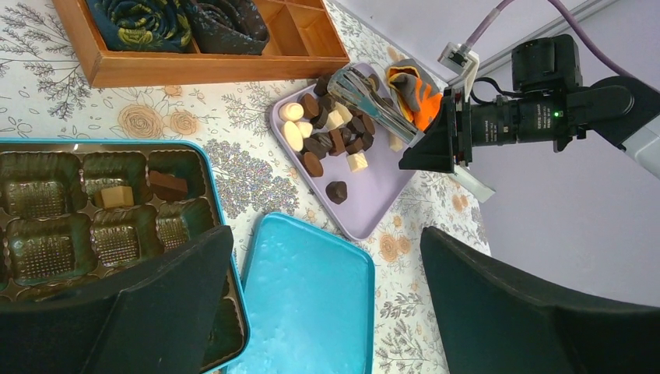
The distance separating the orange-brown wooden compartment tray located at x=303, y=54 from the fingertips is thirty-seven centimetres.
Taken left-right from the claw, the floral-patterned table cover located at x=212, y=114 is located thirteen centimetres left.
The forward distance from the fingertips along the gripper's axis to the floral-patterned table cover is twenty-two centimetres.
